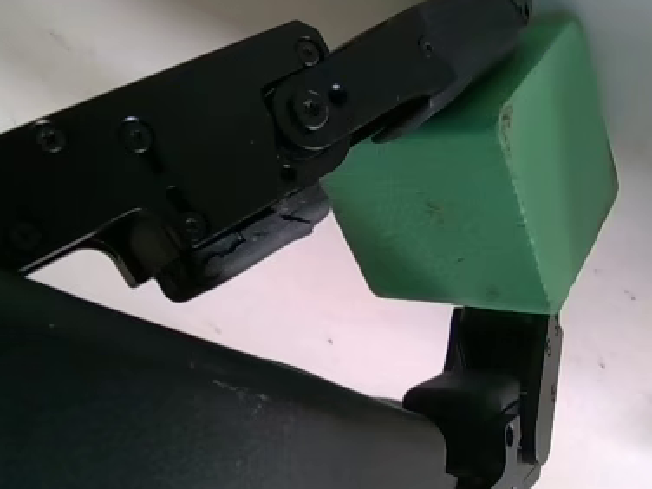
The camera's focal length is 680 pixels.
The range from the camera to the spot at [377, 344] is 339 millimeters.
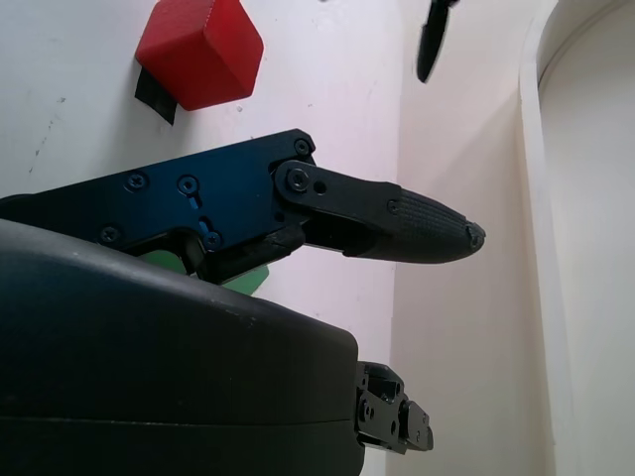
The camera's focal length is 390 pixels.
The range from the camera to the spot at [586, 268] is 734 millimeters.
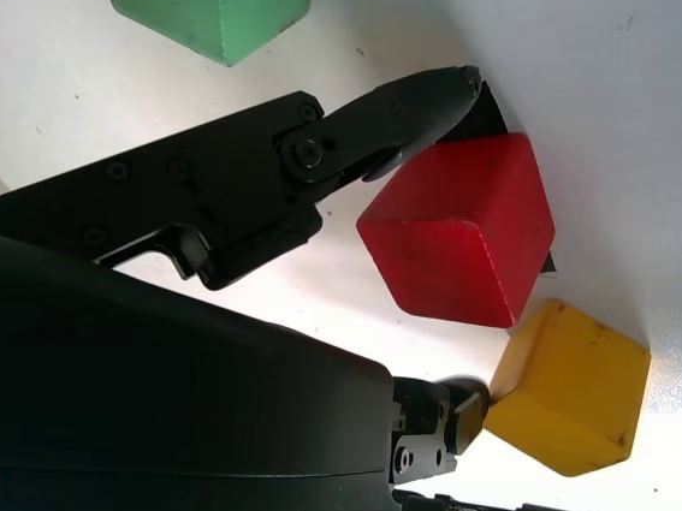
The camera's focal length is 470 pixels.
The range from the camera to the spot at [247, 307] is 402 millimeters.
